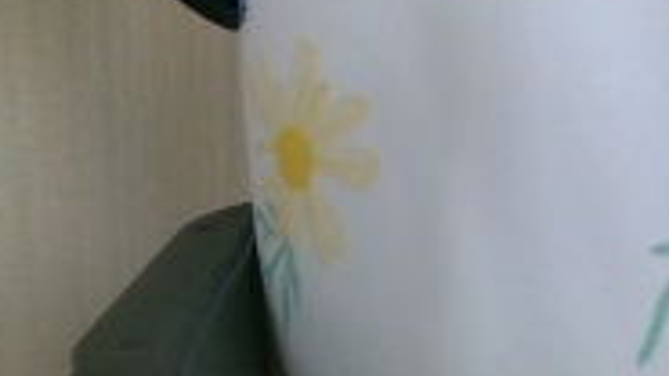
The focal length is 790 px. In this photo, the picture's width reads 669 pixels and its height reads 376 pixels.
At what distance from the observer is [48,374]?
157mm

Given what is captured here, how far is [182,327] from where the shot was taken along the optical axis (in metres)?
0.067

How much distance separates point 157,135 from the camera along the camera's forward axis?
170 millimetres

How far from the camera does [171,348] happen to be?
0.209 ft

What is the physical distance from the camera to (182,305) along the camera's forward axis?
7.0 cm

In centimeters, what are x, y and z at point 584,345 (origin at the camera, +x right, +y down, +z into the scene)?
(1.8, 1.1, 5.5)

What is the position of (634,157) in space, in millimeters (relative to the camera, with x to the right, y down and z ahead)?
(22, -2, 54)

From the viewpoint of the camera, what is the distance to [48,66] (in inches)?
6.89

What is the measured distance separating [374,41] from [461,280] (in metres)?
0.019

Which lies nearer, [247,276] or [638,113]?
[638,113]

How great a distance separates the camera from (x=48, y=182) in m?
0.168

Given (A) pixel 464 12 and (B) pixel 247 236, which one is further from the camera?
(B) pixel 247 236

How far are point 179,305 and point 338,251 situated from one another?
0.054 feet

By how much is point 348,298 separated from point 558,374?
0.017m

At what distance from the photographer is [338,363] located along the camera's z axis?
64 millimetres

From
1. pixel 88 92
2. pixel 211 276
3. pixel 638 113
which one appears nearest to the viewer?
pixel 638 113

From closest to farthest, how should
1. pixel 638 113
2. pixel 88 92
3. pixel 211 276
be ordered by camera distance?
pixel 638 113
pixel 211 276
pixel 88 92

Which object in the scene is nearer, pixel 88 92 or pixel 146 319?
pixel 146 319

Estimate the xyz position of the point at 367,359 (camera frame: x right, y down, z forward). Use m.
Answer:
(0.003, 0.013, 0.062)

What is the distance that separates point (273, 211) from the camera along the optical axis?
6.9 centimetres

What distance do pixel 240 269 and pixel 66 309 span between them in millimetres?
94

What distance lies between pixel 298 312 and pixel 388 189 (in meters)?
0.015
